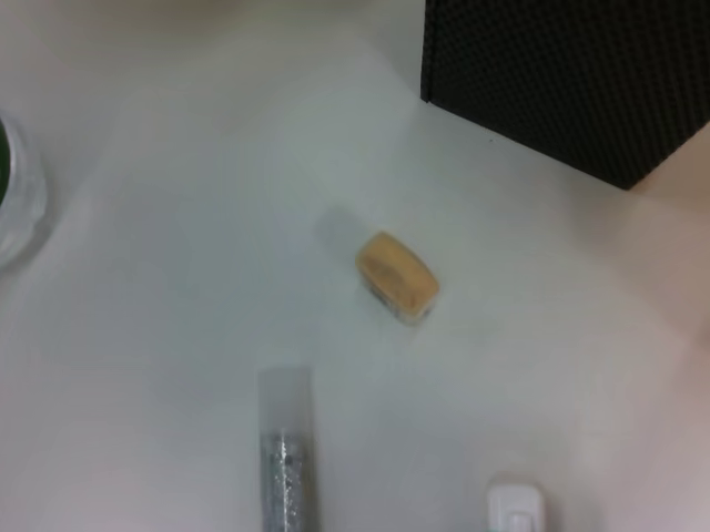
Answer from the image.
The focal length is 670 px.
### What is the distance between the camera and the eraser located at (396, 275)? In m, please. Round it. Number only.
0.17

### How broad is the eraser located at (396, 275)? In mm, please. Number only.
15

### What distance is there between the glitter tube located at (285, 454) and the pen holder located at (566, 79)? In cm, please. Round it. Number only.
12

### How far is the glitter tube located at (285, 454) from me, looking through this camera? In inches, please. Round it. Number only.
7

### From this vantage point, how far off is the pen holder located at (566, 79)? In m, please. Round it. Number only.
0.16

